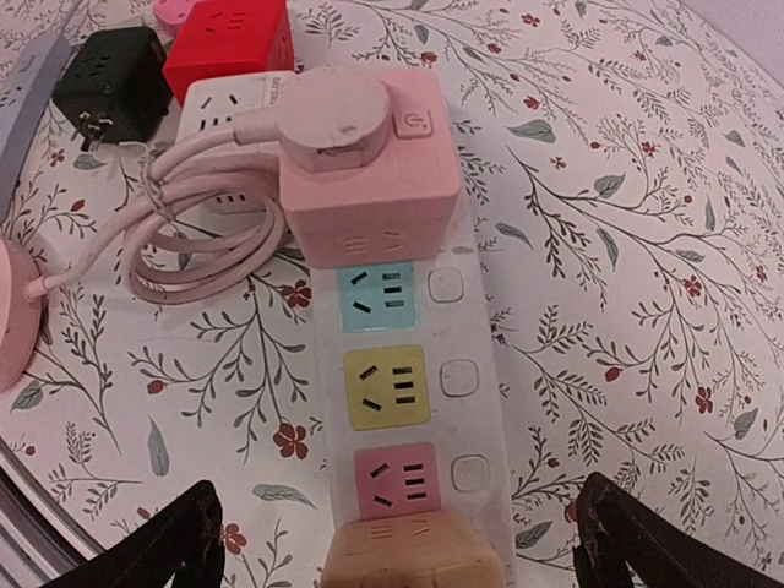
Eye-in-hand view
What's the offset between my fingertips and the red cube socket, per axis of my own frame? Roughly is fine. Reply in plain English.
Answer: To get to the red cube socket: 3 inches to the left, 5 inches up and 6 inches forward.
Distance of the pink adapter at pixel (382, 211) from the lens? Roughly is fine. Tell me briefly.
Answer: 5 inches.
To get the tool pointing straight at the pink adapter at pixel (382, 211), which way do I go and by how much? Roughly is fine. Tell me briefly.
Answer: Go 0 inches to the left and 2 inches up.
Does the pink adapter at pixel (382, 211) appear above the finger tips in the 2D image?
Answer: Yes.
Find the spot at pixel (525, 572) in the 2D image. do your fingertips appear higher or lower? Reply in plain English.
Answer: The fingertips are higher in the 2D image.
